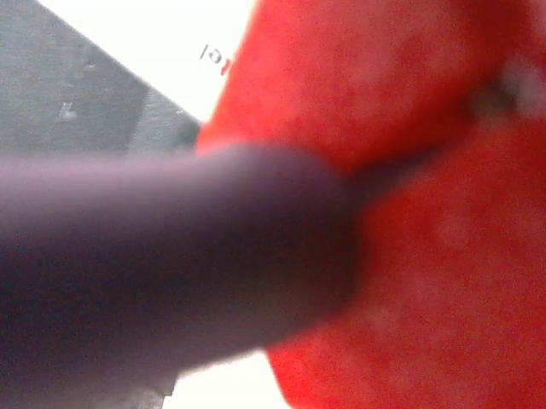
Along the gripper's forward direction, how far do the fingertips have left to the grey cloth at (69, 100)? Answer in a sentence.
The forward distance from the fingertips along the gripper's pointing direction to the grey cloth at (69, 100) is 4.1cm.
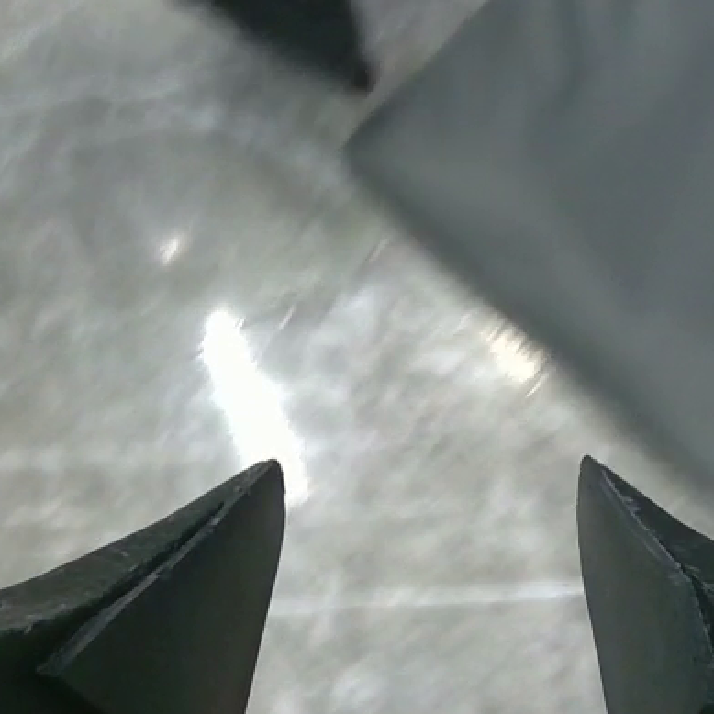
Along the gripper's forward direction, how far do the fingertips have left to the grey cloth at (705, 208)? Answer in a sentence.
The forward distance from the fingertips along the gripper's pointing direction to the grey cloth at (705, 208) is 20.8cm.
